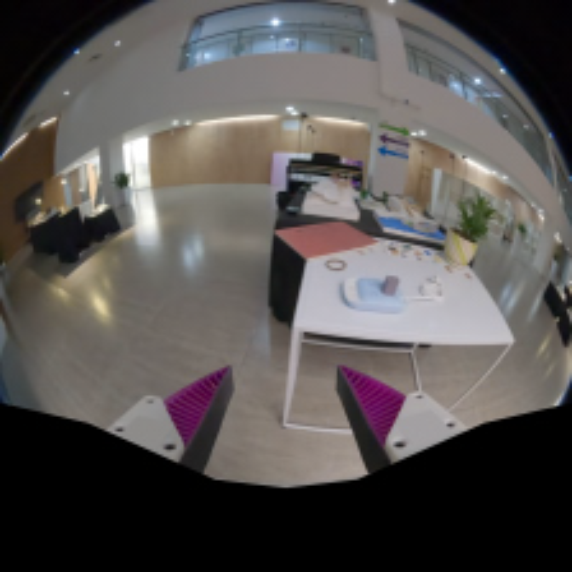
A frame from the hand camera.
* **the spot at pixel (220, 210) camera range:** 13 ft.
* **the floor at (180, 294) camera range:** 6 ft.
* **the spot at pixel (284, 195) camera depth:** 13 ft.
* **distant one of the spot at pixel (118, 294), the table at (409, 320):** The spot at pixel (118, 294).
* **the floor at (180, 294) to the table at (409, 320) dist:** 6 ft.
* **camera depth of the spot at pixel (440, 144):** 12 ft.
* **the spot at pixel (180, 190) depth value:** 19 ft.
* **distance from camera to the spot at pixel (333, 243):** 3 ft.
